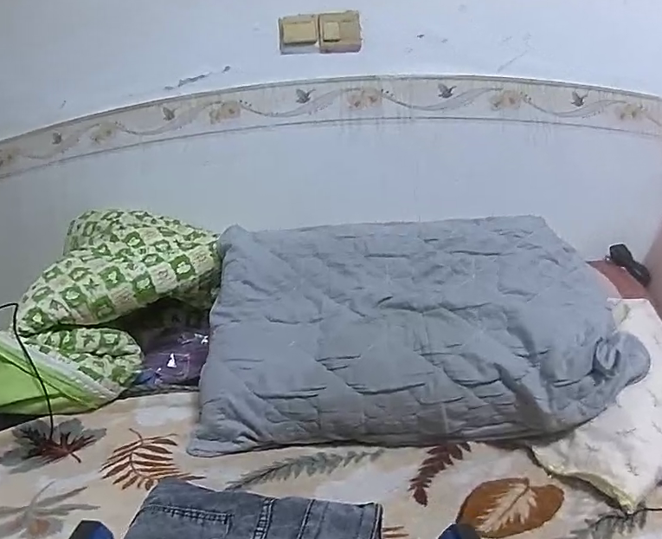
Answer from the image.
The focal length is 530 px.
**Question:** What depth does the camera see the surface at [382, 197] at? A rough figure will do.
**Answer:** The depth is 113 cm.

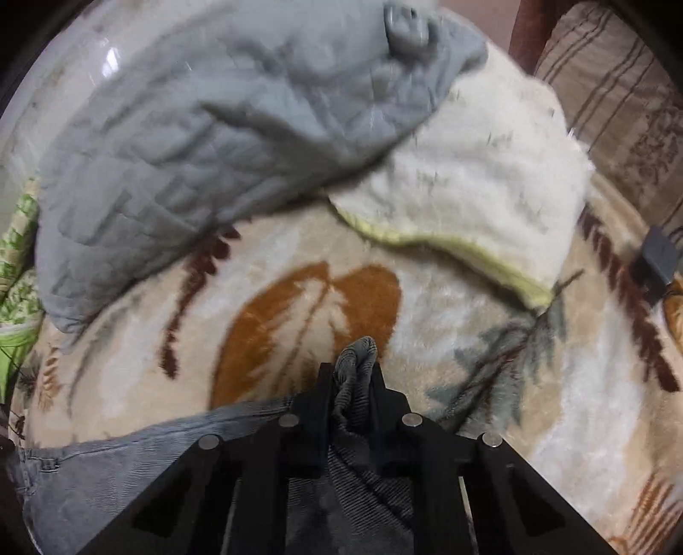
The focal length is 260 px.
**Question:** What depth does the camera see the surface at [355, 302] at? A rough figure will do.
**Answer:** The depth is 17 cm.

